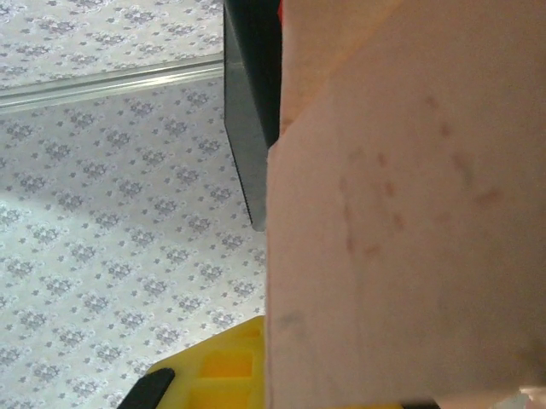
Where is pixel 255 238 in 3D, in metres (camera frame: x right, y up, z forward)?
(-0.045, -0.080, 0.800)

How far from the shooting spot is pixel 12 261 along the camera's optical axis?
709mm

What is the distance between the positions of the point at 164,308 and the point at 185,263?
113 mm

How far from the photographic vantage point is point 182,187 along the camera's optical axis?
775 millimetres

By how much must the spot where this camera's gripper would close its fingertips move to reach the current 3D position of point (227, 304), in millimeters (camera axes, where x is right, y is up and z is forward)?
(-111, -200, 691)

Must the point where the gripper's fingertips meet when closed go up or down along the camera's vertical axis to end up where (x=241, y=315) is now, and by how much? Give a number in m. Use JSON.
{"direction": "down", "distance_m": 0.228}

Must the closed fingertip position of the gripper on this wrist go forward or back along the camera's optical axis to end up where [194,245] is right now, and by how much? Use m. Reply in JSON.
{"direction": "forward", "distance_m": 0.682}

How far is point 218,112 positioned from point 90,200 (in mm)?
354

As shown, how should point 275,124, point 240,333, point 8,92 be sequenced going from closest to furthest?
point 240,333, point 275,124, point 8,92

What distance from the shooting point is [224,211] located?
2.593 ft

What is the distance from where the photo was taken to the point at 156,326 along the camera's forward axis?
75.6 cm

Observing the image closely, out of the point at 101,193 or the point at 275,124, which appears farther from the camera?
the point at 101,193

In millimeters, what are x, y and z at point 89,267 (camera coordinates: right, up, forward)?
(-411, -139, 735)

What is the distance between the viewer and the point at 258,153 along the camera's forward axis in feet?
1.084

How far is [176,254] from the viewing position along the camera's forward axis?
2.520ft

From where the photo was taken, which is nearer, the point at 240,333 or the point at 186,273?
the point at 240,333

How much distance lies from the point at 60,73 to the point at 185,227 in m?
0.409

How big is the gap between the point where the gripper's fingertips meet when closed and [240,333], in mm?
16

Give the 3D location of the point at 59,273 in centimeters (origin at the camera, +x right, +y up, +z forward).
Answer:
(-47.1, -15.0, 72.4)

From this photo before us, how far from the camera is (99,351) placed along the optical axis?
2.404 ft

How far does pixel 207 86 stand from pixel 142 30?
0.210 metres

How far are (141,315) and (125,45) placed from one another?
57.2 centimetres

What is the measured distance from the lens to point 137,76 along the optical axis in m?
0.743

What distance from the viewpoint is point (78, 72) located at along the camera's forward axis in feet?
2.275

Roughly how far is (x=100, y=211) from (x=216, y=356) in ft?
2.527

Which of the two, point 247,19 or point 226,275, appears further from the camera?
point 226,275

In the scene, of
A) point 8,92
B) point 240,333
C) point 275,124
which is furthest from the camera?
point 8,92
